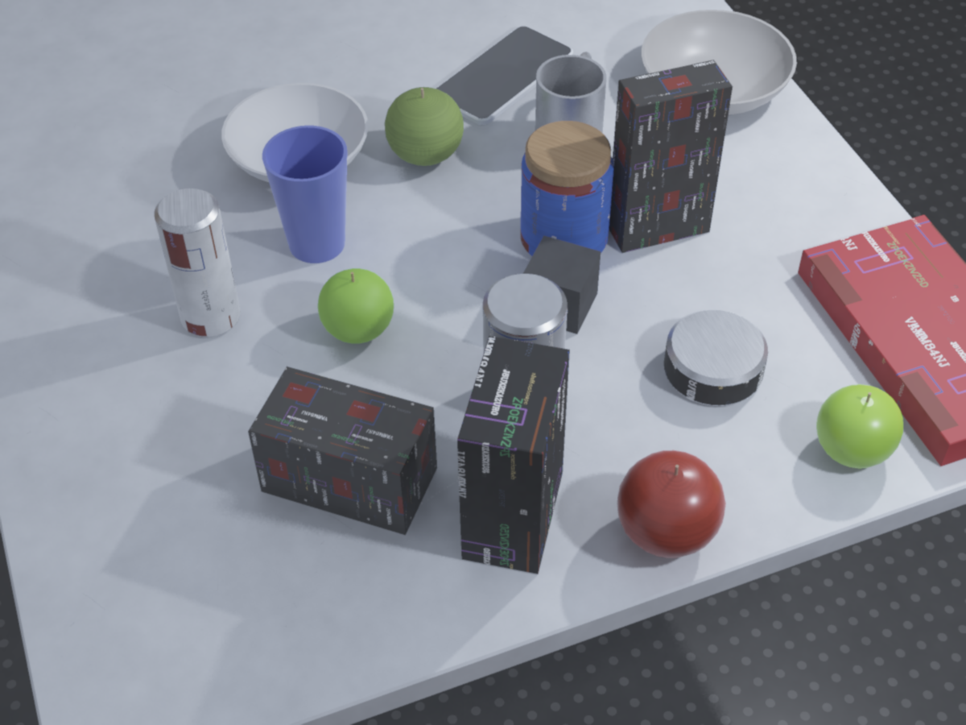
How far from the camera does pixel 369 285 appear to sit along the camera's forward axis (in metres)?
1.187

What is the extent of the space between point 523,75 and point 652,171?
0.284m

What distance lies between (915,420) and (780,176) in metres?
0.321

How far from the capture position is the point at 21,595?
1058 millimetres

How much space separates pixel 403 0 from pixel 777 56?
1.371ft

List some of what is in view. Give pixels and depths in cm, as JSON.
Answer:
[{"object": "block", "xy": [569, 275], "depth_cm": 120.0}, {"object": "box", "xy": [344, 449], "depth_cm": 104.6}]

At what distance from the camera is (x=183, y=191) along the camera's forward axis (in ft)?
3.789

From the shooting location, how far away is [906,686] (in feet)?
5.634

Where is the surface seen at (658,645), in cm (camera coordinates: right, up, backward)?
(22.0, -35.6, -175.7)

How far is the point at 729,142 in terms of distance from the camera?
139.3 centimetres

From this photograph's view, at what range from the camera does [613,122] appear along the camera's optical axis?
141.5cm

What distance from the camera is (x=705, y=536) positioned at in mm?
1036

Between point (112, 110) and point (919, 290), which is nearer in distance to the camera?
point (919, 290)

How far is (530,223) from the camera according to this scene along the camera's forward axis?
125.5cm

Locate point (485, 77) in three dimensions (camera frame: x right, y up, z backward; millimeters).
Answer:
(2, 296, -1451)

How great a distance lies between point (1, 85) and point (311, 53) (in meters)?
0.325

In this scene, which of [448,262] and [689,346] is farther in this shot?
[448,262]

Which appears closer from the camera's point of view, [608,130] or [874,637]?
[608,130]
